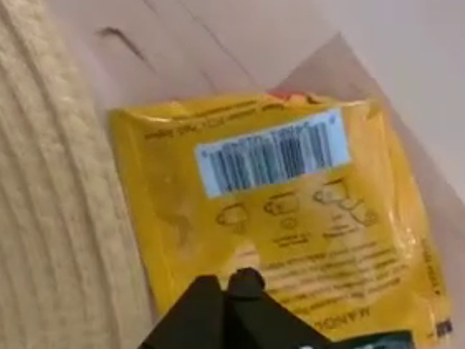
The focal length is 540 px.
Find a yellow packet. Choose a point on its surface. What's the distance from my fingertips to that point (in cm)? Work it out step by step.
Where the fingertips would meet: pixel (232, 308), depth ≈ 10.9 cm
Yellow packet: pixel (316, 202), depth ≈ 12.3 cm
Ahead = object depth - fingertip depth = 12.3 - 10.9 = 1.4 cm
Right of the fingertips ≈ 2.0 cm
Down from the fingertips ≈ -2.2 cm
Total distance = sqrt(ahead^2 + right^2 + down^2) = sqrt(1.4^2 + 2.0^2 + (-2.2)^2) = 3.3 cm
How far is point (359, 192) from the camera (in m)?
0.124
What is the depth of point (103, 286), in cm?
12.8
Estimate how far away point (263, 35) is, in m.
0.121
